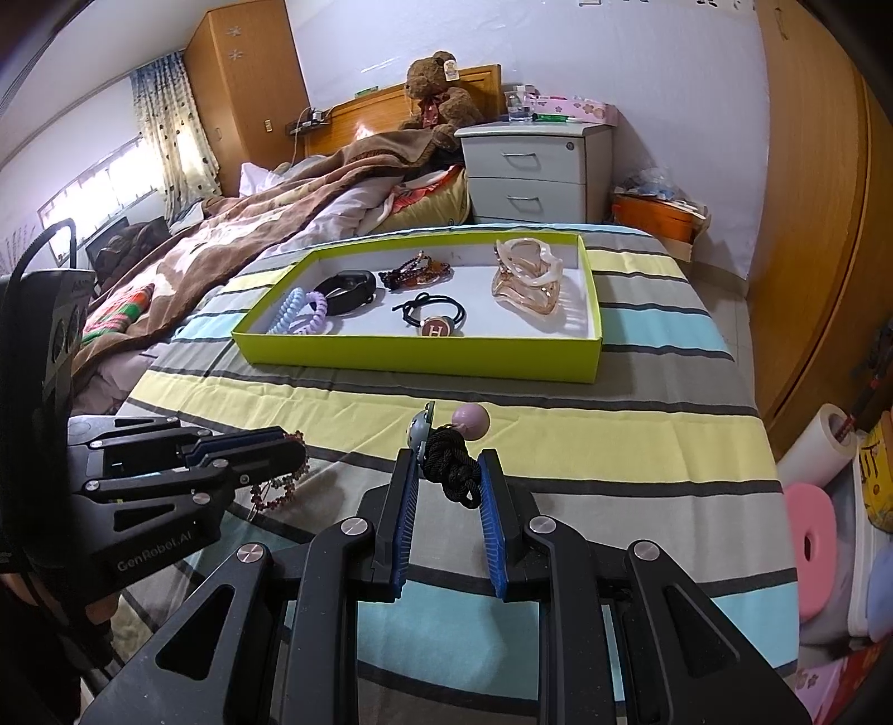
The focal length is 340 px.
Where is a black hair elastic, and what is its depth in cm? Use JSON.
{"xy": [438, 325], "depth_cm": 22.5}
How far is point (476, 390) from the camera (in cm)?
20.1
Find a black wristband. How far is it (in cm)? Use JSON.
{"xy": [349, 298], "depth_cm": 27.5}
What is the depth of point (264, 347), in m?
0.24
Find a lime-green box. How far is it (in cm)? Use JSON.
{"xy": [500, 341], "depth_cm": 18.1}
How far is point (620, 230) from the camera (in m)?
0.34
